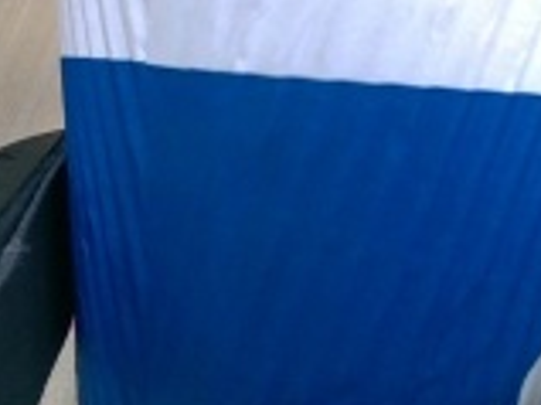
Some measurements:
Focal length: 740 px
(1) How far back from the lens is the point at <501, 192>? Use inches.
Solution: From the viewpoint of this photo, the point at <501, 192> is 2.4 inches away.
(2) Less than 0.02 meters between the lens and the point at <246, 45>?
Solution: No
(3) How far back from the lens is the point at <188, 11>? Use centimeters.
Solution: Seen from the camera, the point at <188, 11> lies at a depth of 5.9 centimeters.
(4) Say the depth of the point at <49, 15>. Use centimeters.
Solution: The distance from the camera to the point at <49, 15> is 20.9 centimeters.
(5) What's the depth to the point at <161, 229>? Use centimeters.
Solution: The z-distance from the camera to the point at <161, 229> is 6.4 centimeters.
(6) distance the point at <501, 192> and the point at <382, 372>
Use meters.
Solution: The distance separating the point at <501, 192> and the point at <382, 372> is roughly 0.018 meters.
